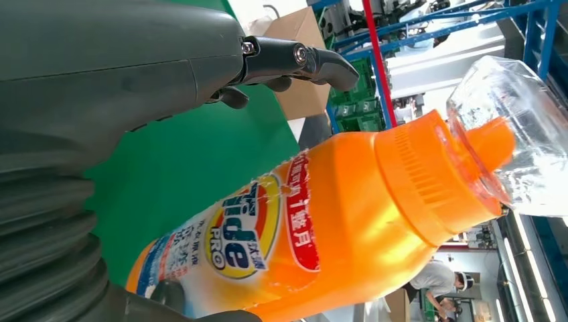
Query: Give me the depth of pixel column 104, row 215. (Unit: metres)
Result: 0.322 metres
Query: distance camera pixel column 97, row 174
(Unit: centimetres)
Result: 32.2 centimetres
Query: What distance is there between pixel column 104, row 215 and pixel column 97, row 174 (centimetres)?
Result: 4.5 centimetres
